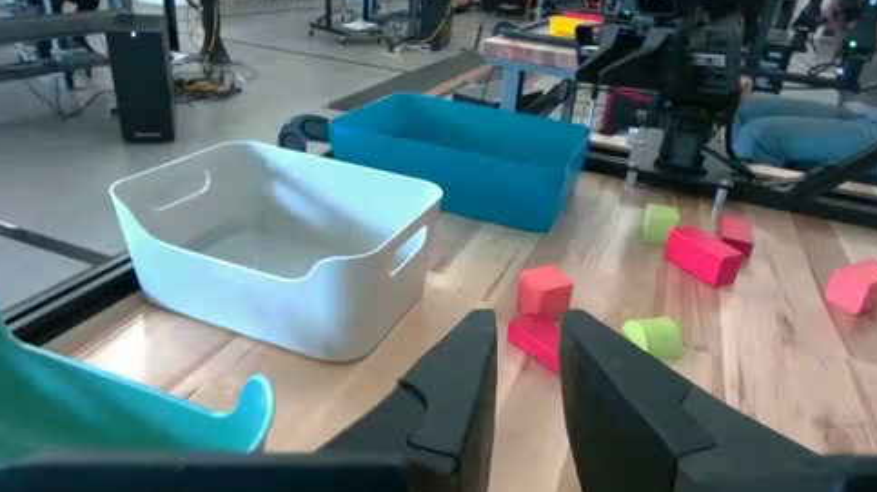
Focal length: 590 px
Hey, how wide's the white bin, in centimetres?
approx. 20 cm
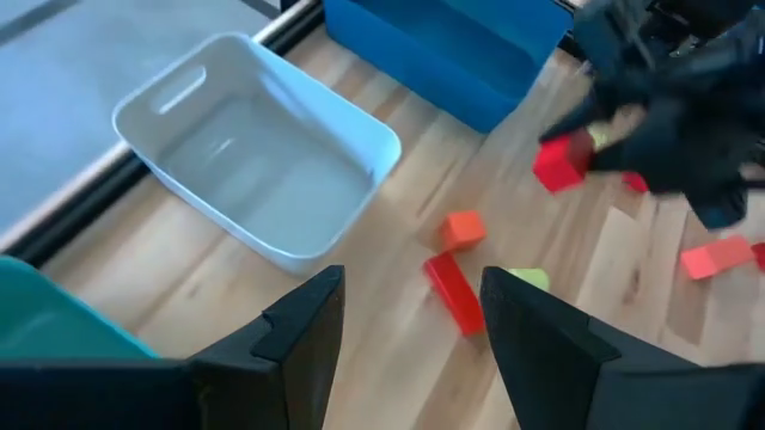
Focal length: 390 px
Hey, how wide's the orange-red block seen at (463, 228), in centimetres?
approx. 4 cm
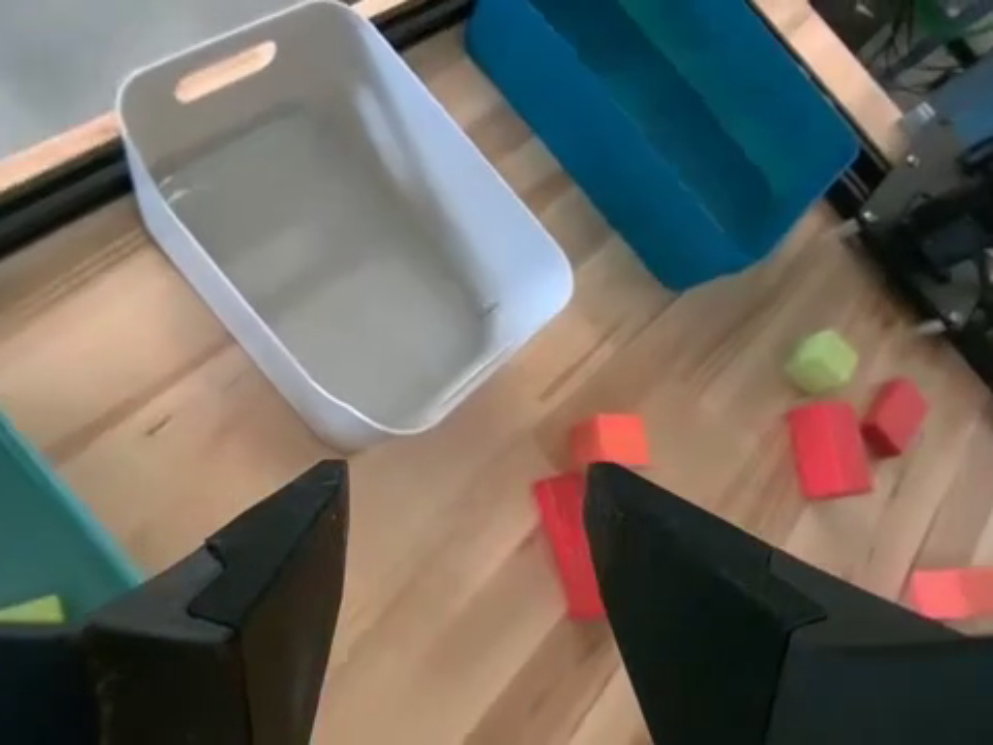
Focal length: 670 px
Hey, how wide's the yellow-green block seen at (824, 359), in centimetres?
approx. 4 cm
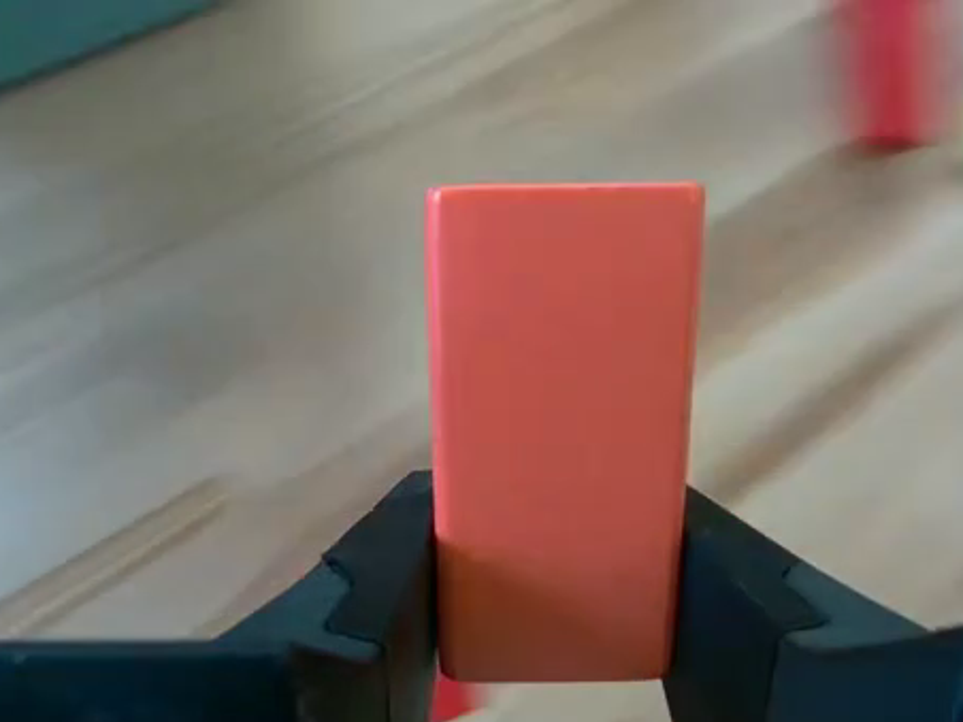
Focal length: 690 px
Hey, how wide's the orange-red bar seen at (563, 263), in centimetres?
approx. 3 cm
